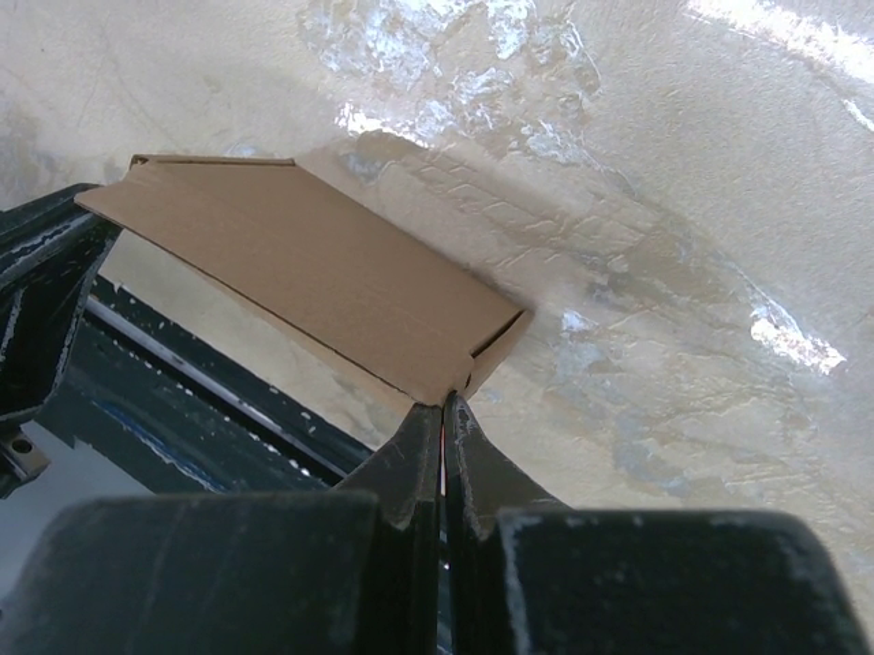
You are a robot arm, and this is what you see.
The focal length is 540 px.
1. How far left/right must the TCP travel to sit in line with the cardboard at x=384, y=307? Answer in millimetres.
18 millimetres to the left.
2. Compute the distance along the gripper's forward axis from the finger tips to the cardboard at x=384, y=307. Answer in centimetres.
3.0 centimetres.
